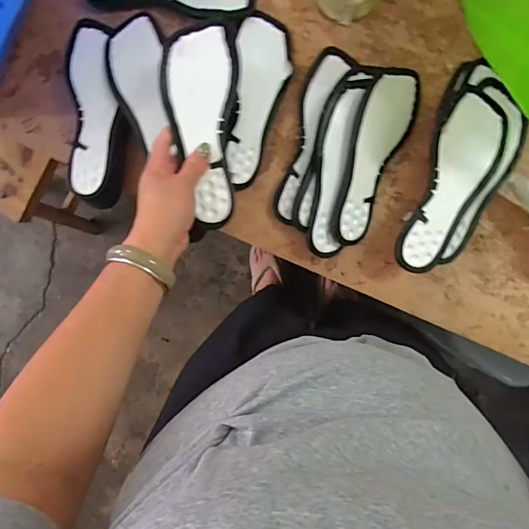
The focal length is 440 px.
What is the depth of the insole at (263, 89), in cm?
58.4
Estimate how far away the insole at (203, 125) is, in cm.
47.7
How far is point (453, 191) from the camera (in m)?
0.527
